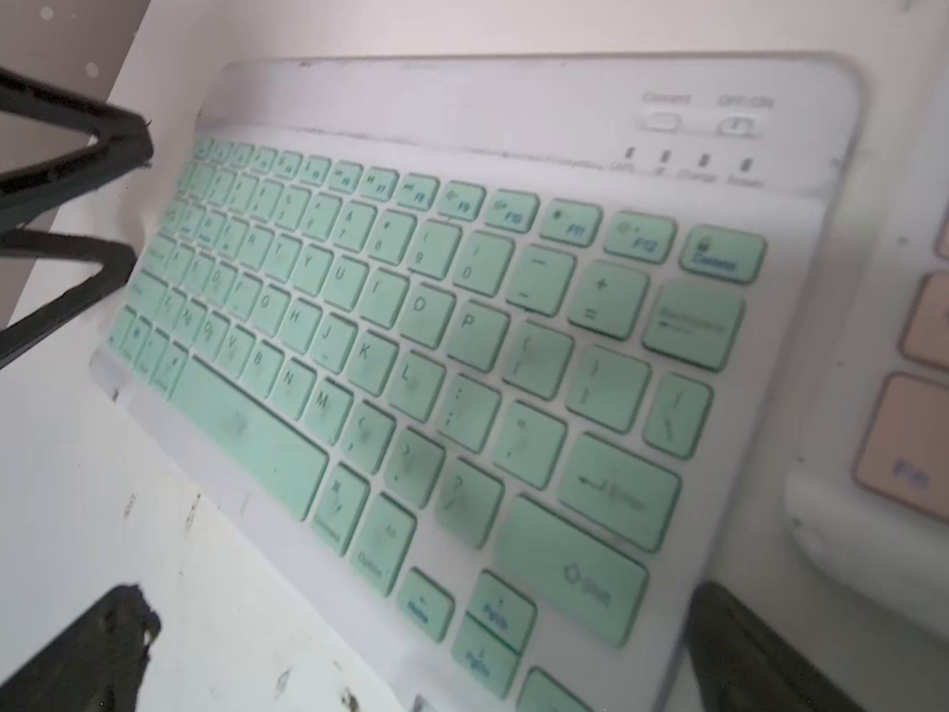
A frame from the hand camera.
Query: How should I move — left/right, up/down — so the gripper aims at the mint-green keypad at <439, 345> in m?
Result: Shift 0.006 metres to the right and 0.013 metres up.
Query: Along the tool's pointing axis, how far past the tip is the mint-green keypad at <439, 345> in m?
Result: The mint-green keypad at <439, 345> is 0.063 metres ahead.
